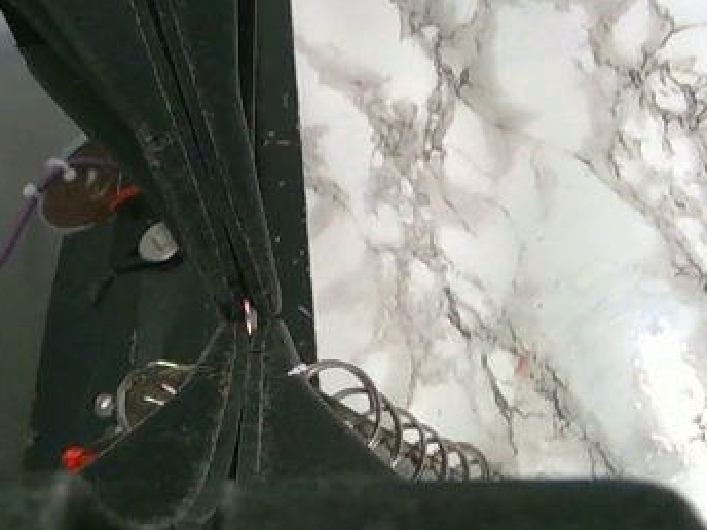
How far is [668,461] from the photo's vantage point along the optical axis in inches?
11.99

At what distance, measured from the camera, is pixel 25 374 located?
441 millimetres

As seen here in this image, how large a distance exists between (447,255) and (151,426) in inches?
12.13

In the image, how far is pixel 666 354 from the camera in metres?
0.328

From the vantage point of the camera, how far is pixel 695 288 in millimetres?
341

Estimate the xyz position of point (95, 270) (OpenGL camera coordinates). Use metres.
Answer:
(-0.154, -0.003, -0.470)

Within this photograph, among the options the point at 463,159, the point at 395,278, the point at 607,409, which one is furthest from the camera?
the point at 463,159

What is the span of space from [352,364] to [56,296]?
7.99 inches

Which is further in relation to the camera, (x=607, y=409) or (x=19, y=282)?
(x=19, y=282)

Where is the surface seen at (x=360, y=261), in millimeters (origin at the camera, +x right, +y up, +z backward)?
(3, 2, -409)

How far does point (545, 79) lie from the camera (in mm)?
440

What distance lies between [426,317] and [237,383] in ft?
0.891

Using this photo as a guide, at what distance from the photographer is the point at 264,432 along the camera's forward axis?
9.2cm

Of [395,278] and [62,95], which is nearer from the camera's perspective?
[62,95]

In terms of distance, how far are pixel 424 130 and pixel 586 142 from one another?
0.291ft

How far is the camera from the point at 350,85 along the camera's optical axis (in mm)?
495

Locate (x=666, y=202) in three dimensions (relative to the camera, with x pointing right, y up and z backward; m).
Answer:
(0.138, 0.028, -0.369)

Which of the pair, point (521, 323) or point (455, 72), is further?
point (455, 72)

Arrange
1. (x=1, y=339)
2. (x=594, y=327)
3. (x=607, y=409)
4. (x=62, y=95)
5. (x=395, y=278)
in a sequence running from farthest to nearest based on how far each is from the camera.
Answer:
(x=1, y=339) → (x=395, y=278) → (x=594, y=327) → (x=607, y=409) → (x=62, y=95)

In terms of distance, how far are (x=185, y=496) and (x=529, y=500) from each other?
0.045 meters

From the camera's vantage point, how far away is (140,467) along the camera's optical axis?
0.081 metres

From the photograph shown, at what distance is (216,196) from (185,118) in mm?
14

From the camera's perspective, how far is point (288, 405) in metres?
0.100
